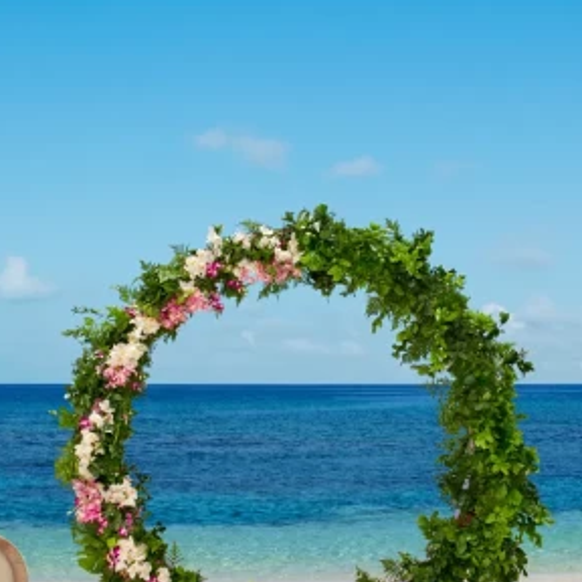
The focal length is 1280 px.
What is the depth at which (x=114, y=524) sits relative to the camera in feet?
27.7

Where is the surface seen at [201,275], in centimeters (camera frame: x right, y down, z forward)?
(-61, -10, 873)

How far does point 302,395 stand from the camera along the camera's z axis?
3115 inches

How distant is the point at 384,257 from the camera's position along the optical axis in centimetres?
863

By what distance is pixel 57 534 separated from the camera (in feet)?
72.7

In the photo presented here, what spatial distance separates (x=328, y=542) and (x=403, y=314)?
1347cm

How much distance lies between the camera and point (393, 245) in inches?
340

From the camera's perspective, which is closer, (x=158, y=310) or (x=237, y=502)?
(x=158, y=310)

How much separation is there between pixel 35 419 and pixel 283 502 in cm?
3033

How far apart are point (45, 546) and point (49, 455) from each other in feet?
67.5

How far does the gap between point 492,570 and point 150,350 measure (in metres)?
2.72

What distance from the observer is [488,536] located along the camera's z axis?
27.4 feet

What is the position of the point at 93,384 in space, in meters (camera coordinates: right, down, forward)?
(-1.33, 0.64, 8.63)

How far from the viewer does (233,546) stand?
21039 mm

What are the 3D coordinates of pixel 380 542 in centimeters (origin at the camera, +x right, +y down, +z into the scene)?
(151, 424, 2132)

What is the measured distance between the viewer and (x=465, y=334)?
8520 millimetres

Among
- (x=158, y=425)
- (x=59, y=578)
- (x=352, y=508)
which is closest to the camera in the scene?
(x=59, y=578)

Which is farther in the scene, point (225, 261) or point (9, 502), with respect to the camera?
point (9, 502)

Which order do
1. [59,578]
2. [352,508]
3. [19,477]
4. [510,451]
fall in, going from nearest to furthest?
[510,451] → [59,578] → [352,508] → [19,477]

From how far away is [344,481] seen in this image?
3174 cm

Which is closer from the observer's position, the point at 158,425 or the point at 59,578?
the point at 59,578

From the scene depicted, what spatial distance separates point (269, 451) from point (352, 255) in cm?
3053

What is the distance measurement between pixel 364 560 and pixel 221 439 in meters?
24.7
